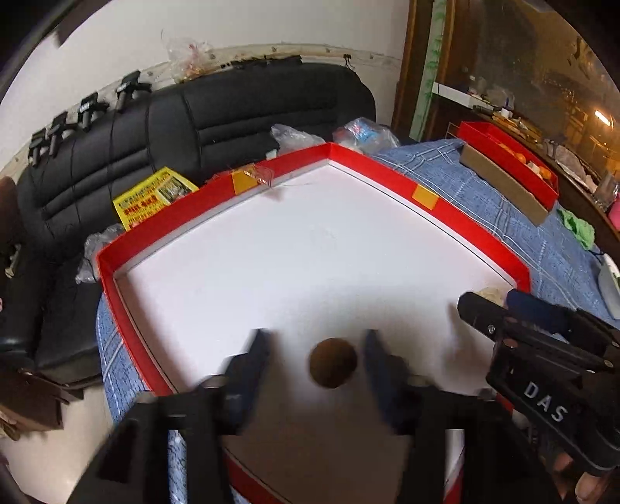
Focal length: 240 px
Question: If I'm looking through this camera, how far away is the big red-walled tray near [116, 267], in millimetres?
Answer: 130 millimetres

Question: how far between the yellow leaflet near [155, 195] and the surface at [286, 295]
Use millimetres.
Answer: 686 millimetres

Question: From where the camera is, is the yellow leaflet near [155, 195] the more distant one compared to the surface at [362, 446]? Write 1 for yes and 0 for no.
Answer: 1

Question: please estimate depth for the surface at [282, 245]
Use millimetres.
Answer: 174 millimetres

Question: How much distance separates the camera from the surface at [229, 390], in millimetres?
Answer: 73 millimetres

